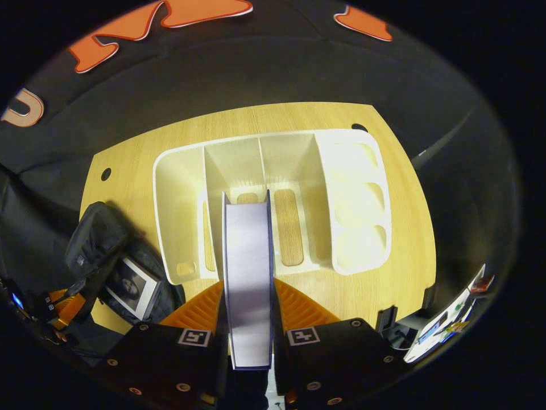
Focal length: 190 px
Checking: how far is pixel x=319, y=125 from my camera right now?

Approx. 454 mm

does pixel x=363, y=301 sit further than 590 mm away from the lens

Nope

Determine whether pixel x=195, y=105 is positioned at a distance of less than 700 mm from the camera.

Yep

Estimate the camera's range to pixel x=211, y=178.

Approx. 257 mm

